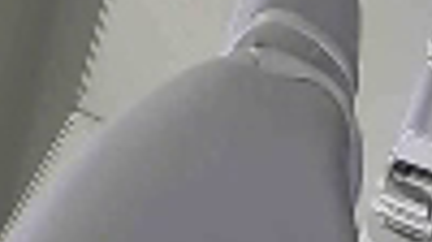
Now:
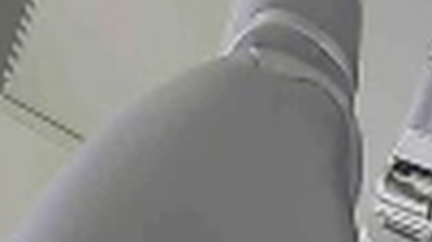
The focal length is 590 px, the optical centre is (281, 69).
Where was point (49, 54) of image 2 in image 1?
[123, 67]
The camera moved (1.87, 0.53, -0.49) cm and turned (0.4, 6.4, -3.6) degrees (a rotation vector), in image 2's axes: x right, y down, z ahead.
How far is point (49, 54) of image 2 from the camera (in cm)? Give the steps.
Match in image 1: (123, 67)
Lens distortion: too large to triangulate
Depth ≈ 117.1 cm
